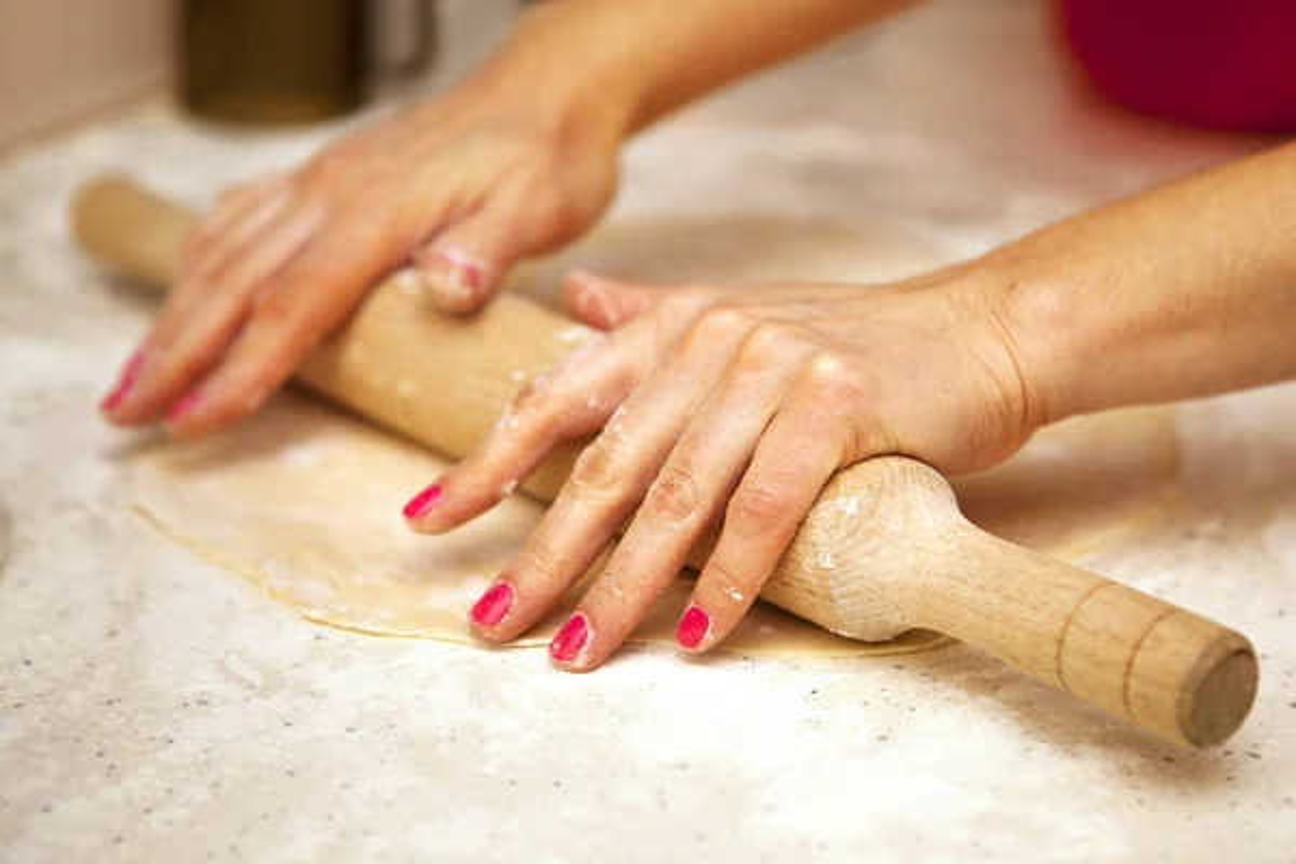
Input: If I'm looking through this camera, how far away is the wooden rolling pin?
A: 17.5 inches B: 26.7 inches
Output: B
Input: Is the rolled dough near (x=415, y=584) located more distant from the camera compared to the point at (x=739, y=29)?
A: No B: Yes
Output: A
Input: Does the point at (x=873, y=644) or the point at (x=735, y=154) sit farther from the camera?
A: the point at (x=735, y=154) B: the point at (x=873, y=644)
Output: A
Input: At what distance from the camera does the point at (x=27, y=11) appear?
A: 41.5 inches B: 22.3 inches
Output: A
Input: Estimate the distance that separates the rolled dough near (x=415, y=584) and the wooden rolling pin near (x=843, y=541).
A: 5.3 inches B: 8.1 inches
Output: A
